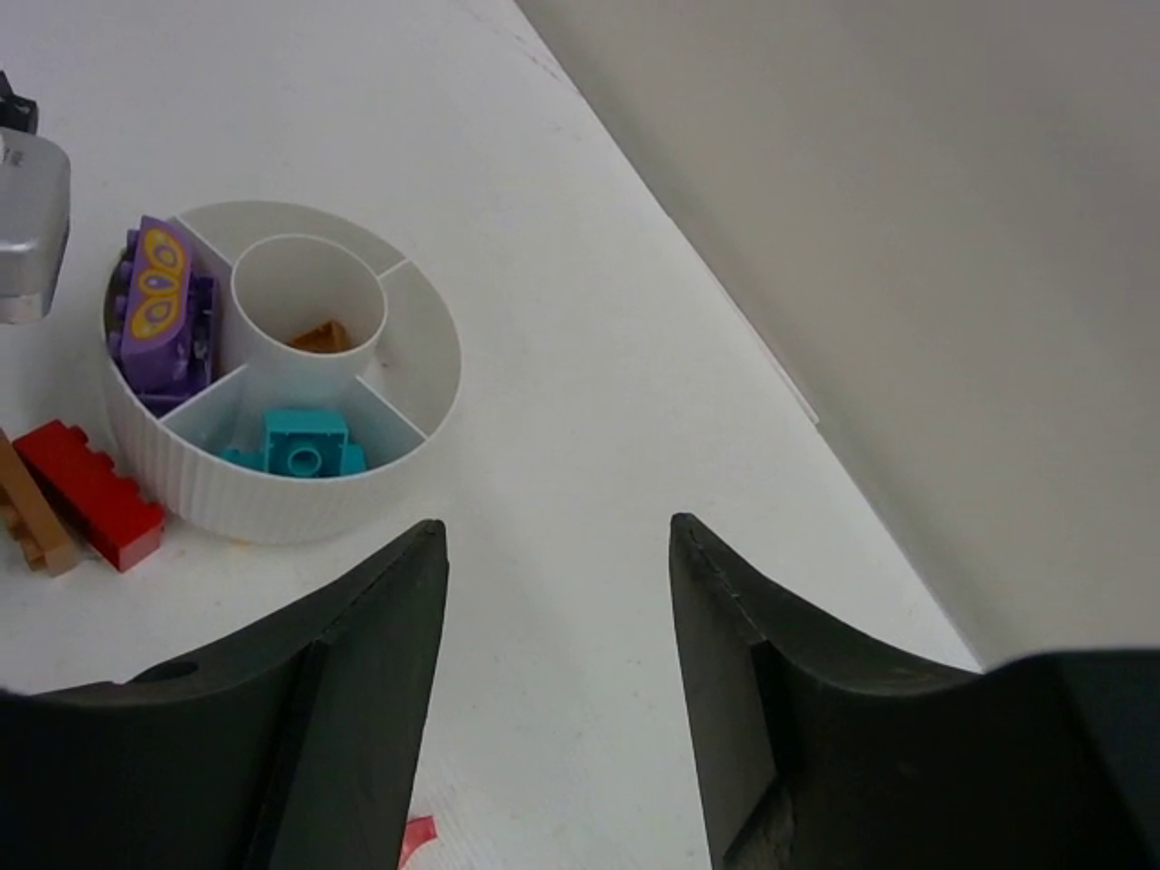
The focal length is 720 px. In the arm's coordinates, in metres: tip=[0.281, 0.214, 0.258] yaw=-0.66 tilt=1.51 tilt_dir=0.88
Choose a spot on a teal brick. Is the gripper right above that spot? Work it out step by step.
Teal brick: at (299, 441)
Spot straight below the gripper: (315, 757)
Offset right in the image ~ -0.047 m
Offset up in the image ~ 0.098 m
Image right, in the arm's axes = (cos(yaw), sin(yaw)) = (cos(-0.66), sin(-0.66)) = (0.790, -0.613)
Image up, in the arm's axes = (-sin(yaw), cos(yaw)) = (0.613, 0.790)
Move = offset right * image right + offset up * image up = -0.047 * (0.790, -0.613) + 0.098 * (0.613, 0.790) = (0.023, 0.106) m
New position = tip + move = (0.281, 0.214) + (0.023, 0.106) = (0.304, 0.320) m
Distance to move = sqrt(0.023**2 + 0.106**2) = 0.108 m
Lined up (within 0.02 m)? 0.108 >= 0.02, so no
